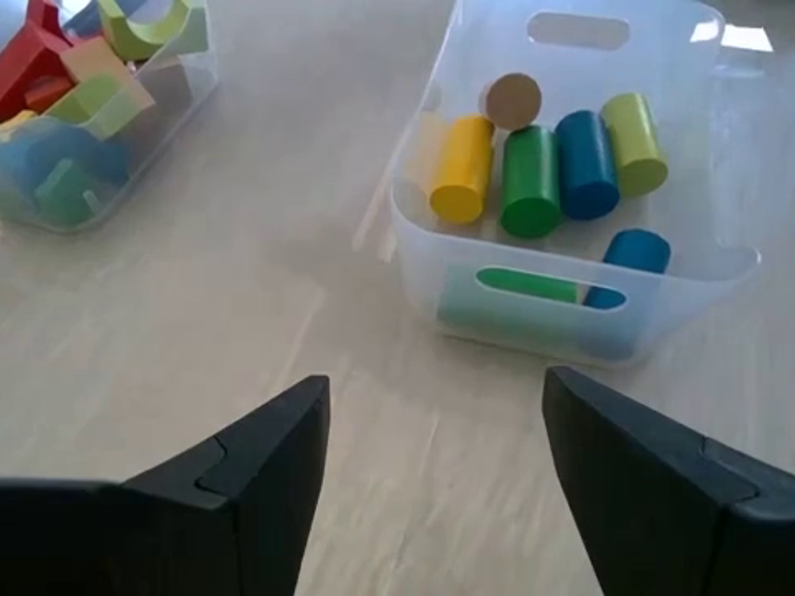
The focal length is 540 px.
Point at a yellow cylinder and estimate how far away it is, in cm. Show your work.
Position in the image: (461, 176)
Endpoints: (439, 163), (489, 174)
Size in pixels = sqrt((489 - 439)^2 + (174 - 163)^2) = 51 px
Real size: about 2.8 cm
Distance from the camera = focal length * real size / size in pixels = 540 * 2.8 / 51 = 29.6 cm
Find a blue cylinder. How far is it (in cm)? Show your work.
Position in the image: (587, 158)
Endpoints: (560, 166), (613, 164)
Size in pixels = sqrt((613 - 560)^2 + (166 - 164)^2) = 53 px
Real size: about 2.7 cm
Distance from the camera = focal length * real size / size in pixels = 540 * 2.7 / 53 = 27.5 cm
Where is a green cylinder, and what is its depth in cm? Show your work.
Position in the image: (532, 216)
Endpoints: (504, 182), (557, 182)
Size in pixels = 557 - 504 = 53 px
Real size: about 2.7 cm
Distance from the camera = focal length * real size / size in pixels = 540 * 2.7 / 53 = 27.5 cm
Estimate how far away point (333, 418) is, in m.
0.247
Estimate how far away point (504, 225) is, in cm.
28.7
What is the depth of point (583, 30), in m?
0.303
